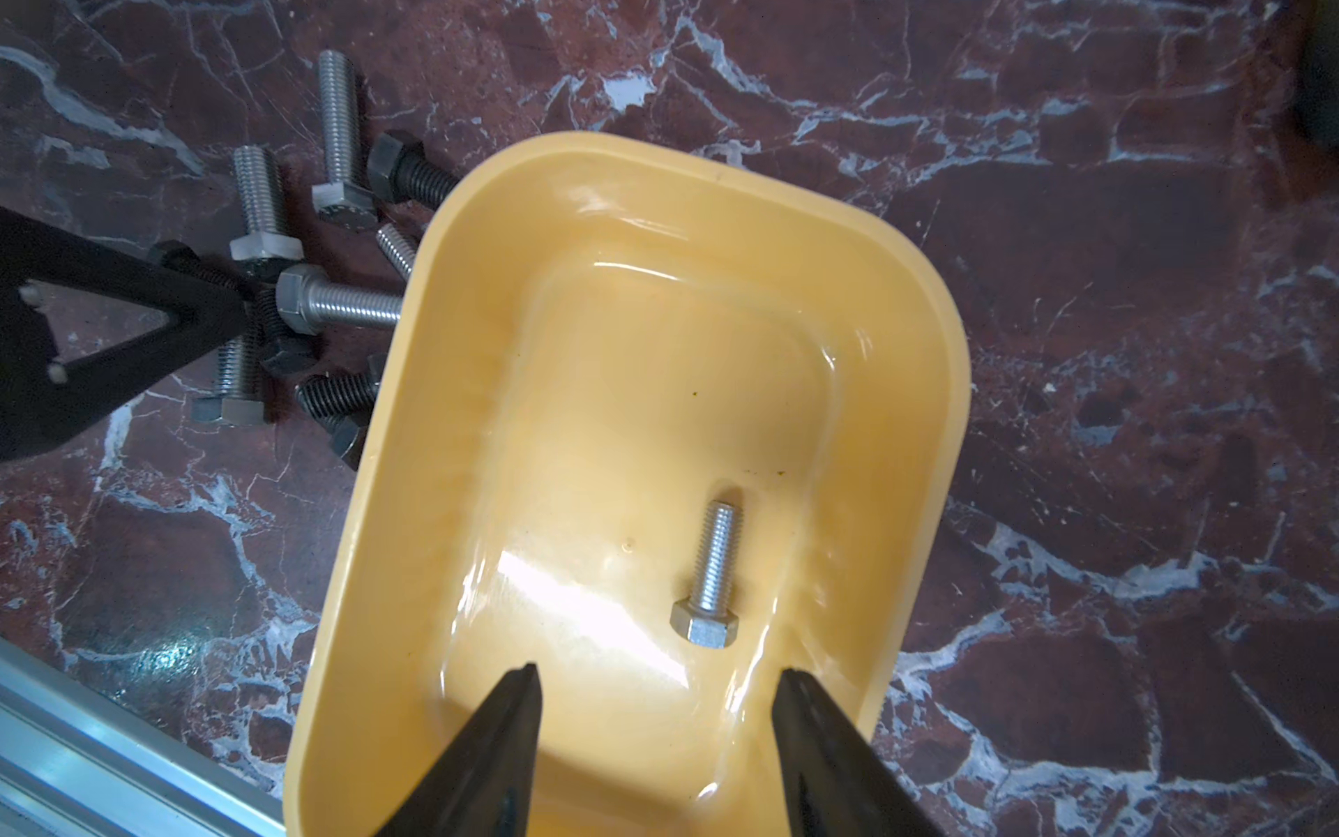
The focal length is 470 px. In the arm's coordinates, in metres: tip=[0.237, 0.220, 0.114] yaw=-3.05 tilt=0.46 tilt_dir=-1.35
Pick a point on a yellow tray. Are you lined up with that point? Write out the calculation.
Yellow tray: pixel (671, 329)
Spot straight below the gripper: (671, 548)
Error right in the image ≈ -0.001 m
Error up in the image ≈ 0.085 m
Image right, in the arm's axes = (cos(yaw), sin(yaw)) = (cos(-3.05), sin(-3.05)) = (-0.996, -0.091)
Image up, in the arm's axes = (-sin(yaw), cos(yaw)) = (0.091, -0.996)
Move = error right * image right + error up * image up = -0.001 * (-0.996, -0.091) + 0.085 * (0.091, -0.996) = (0.009, -0.085) m
Goal = tip + move = (0.237, 0.220) + (0.009, -0.085) = (0.246, 0.135) m
Length of the move = sqrt(0.009^2 + (-0.085)^2) = 0.085 m
Lined up (within 0.02 m)? 0.085 >= 0.02, so no
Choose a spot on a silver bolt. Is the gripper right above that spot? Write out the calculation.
Silver bolt: pixel (704, 623)
Spot straight below the gripper: (671, 548)
Error right in the image ≈ 0.012 m
Error up in the image ≈ -0.020 m
Image right, in the arm's axes = (cos(yaw), sin(yaw)) = (cos(-3.05), sin(-3.05)) = (-0.996, -0.091)
Image up, in the arm's axes = (-sin(yaw), cos(yaw)) = (0.091, -0.996)
Move = error right * image right + error up * image up = 0.012 * (-0.996, -0.091) + (-0.020) * (0.091, -0.996) = (-0.014, 0.019) m
Goal = tip + move = (0.237, 0.220) + (-0.014, 0.019) = (0.223, 0.239) m
Length of the move = sqrt((-0.014)^2 + 0.019^2) = 0.024 m
Lined up (within 0.02 m)? 0.024 >= 0.02, so no
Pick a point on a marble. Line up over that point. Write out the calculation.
Marble: pixel (1076, 144)
Spot straight below the gripper: (671, 548)
Error right in the image ≈ 0.162 m
Error up in the image ≈ 0.156 m
Image right, in the arm's axes = (cos(yaw), sin(yaw)) = (cos(-3.05), sin(-3.05)) = (-0.996, -0.091)
Image up, in the arm's axes = (-sin(yaw), cos(yaw)) = (0.091, -0.996)
Move = error right * image right + error up * image up = 0.162 * (-0.996, -0.091) + 0.156 * (0.091, -0.996) = (-0.147, -0.170) m
Goal = tip + move = (0.237, 0.220) + (-0.147, -0.170) = (0.090, 0.050) m
Length of the move = sqrt((-0.147)^2 + (-0.170)^2) = 0.225 m
Lined up already (within 0.02 m)? 0.225 >= 0.02, so no
